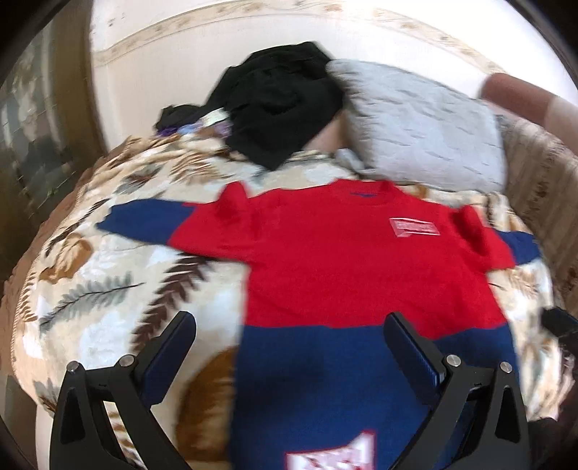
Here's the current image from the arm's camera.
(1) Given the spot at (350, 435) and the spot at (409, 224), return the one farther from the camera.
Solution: spot at (409, 224)
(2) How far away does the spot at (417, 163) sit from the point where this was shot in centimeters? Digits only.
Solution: 40.5
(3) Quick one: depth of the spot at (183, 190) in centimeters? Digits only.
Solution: 39.4
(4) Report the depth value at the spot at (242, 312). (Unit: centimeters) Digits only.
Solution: 23.3
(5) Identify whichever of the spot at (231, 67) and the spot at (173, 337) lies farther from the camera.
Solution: spot at (231, 67)
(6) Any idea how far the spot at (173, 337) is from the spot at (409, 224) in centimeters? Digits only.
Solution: 37.9
